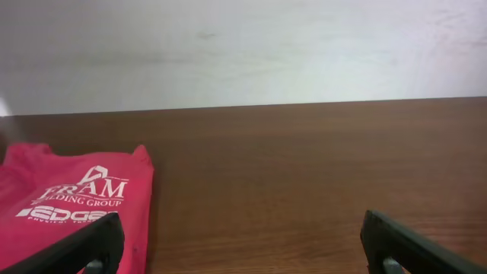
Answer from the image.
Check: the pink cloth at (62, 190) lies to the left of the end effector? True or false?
True
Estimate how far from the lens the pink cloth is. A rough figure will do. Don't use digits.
Thirty centimetres
